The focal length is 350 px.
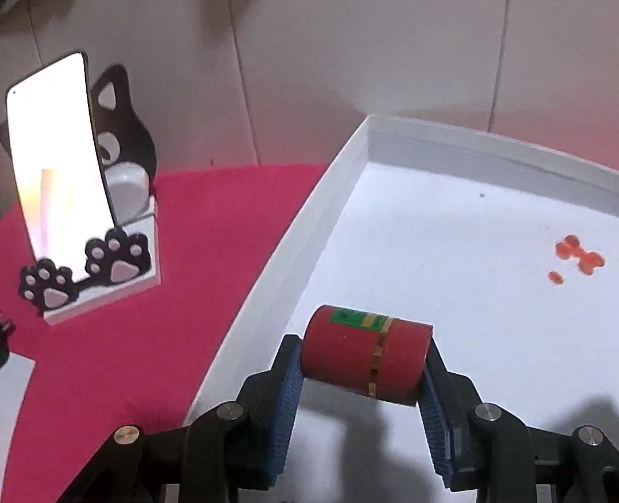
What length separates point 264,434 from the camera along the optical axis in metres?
0.07

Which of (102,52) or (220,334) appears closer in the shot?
(220,334)

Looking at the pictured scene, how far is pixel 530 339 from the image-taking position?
0.15m

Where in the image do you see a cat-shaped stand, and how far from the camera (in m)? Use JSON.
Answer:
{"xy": [123, 140], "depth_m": 0.228}

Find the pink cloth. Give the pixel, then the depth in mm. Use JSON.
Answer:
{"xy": [177, 243], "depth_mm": 239}

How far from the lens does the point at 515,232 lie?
0.688 ft

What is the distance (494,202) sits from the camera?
233mm

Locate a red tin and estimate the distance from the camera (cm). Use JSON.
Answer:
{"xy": [366, 355], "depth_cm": 10.0}

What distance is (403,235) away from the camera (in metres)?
0.22

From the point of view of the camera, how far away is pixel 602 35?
0.535 feet

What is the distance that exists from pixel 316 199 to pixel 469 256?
0.324 ft

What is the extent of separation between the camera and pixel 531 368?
144 mm

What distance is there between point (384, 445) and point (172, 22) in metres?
0.29

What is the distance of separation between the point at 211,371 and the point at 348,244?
0.402ft

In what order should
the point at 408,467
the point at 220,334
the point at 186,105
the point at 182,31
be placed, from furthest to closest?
the point at 186,105, the point at 182,31, the point at 220,334, the point at 408,467

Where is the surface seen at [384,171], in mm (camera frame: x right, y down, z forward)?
(58, -63, 269)

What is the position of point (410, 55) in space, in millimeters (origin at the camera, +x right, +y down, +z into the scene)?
(67, -140, 215)

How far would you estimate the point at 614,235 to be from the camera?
195 millimetres

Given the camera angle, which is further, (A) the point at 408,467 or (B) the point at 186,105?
(B) the point at 186,105

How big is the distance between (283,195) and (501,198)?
0.17 meters
